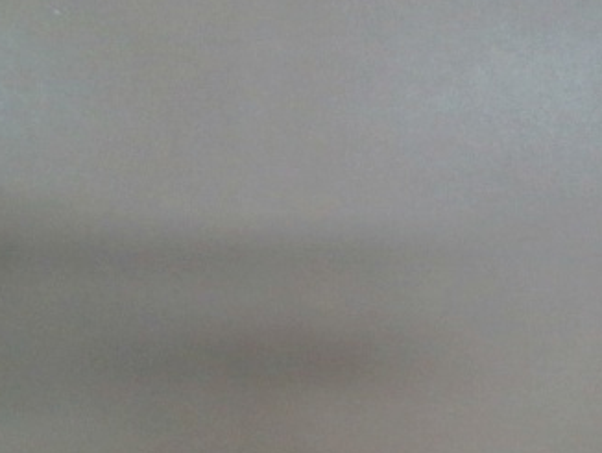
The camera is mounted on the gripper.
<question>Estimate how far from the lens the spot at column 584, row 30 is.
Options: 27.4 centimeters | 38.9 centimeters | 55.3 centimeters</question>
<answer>55.3 centimeters</answer>
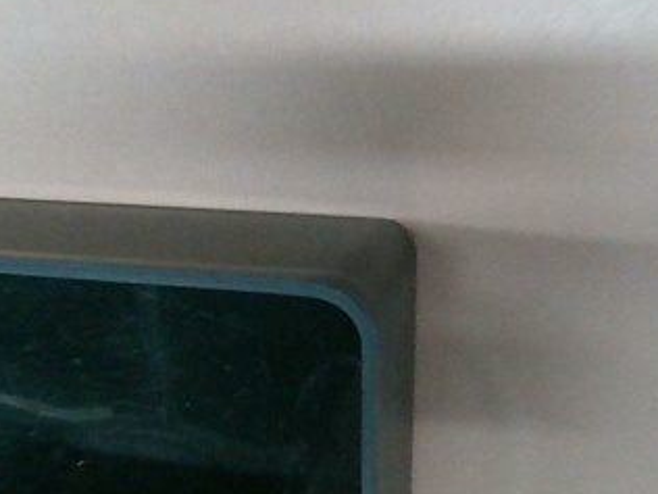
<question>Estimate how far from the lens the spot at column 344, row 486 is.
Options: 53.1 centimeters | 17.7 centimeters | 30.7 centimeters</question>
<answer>30.7 centimeters</answer>
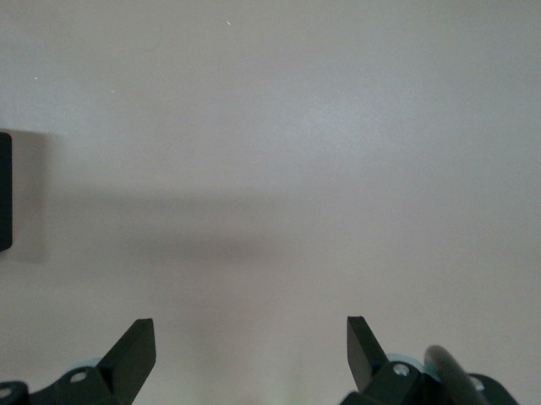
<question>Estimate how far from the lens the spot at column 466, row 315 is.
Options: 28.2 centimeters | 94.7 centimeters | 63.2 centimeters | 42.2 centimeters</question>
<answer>63.2 centimeters</answer>
